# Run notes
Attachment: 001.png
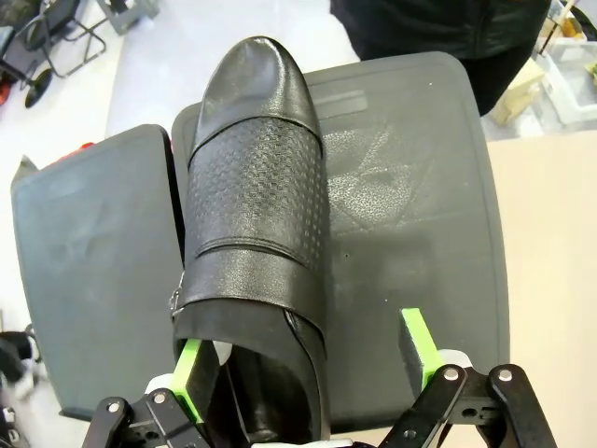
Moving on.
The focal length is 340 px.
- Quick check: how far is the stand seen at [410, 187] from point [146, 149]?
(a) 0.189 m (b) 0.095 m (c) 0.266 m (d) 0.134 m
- a
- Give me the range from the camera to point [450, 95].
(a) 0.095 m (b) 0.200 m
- b
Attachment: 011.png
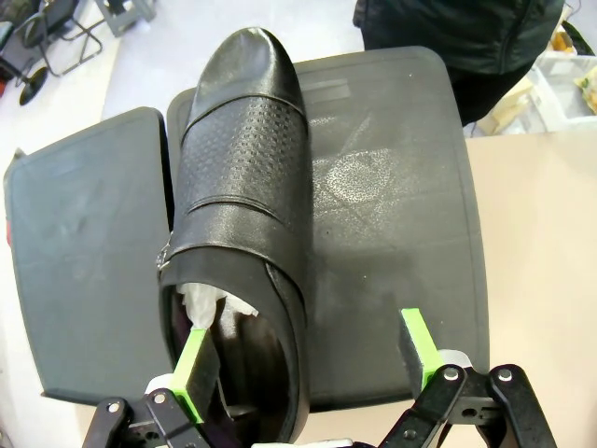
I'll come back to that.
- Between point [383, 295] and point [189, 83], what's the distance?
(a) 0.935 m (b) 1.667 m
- b
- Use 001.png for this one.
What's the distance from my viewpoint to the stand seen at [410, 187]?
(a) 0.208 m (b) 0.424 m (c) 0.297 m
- a
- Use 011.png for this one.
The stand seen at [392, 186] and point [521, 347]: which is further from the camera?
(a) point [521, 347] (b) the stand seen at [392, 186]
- a
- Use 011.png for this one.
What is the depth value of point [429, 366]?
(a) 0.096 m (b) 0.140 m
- a
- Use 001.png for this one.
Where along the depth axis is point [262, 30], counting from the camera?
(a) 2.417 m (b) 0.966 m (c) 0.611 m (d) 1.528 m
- d
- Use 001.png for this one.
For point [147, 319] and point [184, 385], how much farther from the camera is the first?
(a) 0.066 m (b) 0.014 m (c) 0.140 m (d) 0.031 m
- c
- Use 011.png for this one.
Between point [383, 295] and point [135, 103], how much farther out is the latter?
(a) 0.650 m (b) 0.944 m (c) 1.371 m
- c
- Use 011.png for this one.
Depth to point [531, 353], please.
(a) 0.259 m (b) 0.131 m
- a
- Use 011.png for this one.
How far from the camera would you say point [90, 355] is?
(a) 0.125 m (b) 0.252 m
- b
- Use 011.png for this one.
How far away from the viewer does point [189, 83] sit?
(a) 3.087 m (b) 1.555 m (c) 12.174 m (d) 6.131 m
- b
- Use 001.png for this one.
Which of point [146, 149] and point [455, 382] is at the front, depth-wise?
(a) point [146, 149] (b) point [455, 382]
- b
